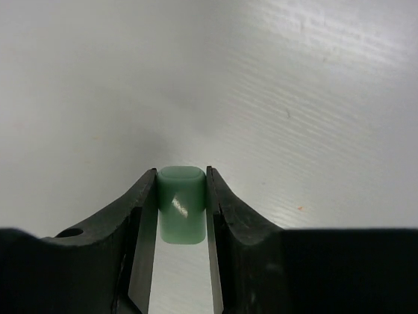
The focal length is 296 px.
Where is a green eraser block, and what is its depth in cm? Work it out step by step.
Position in the image: (181, 213)
Edges: (181, 166), (182, 243)
Size in pixels = sqrt((182 - 181)^2 + (243 - 166)^2) = 77 px
Real size: about 3.7 cm
Depth = focal length * real size / size in pixels = 296 * 3.7 / 77 = 14.2 cm
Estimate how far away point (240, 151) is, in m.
0.225
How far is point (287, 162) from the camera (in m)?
0.222
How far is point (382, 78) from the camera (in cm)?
19.9
